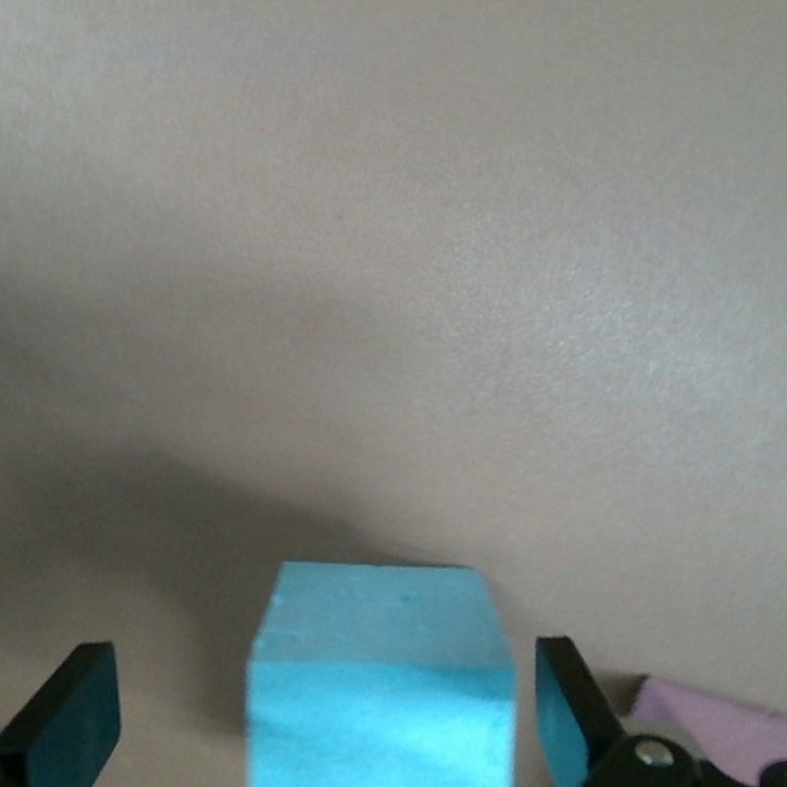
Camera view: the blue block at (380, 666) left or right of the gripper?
right

